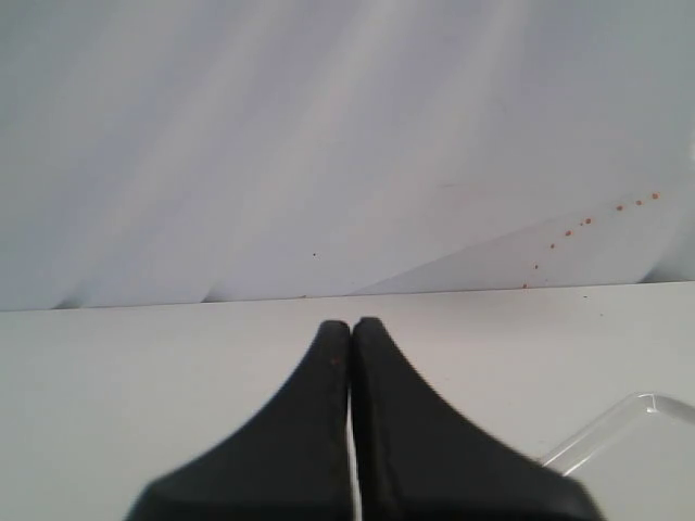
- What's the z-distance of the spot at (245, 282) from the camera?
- approximately 72.5 centimetres
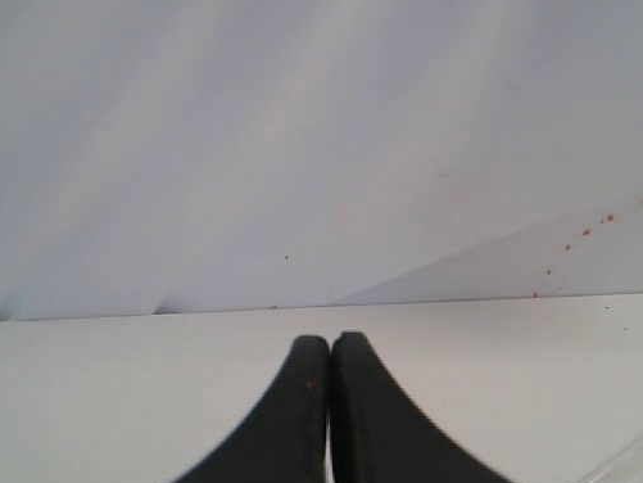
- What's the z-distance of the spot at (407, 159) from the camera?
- approximately 65.9 centimetres
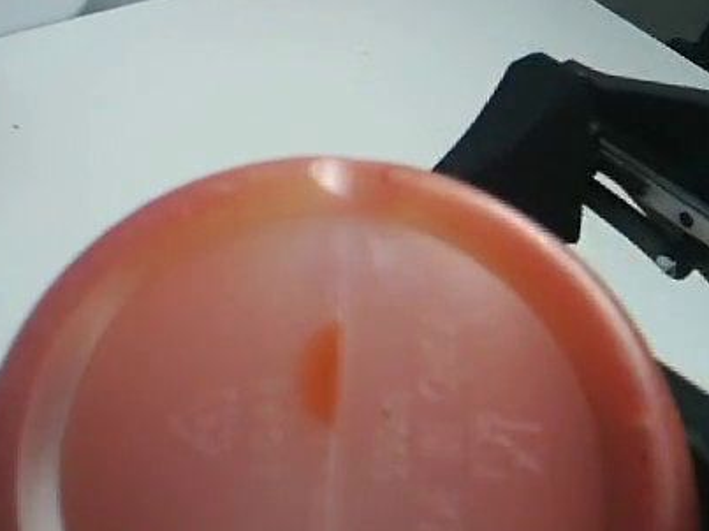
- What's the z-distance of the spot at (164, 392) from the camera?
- approximately 8.9 centimetres
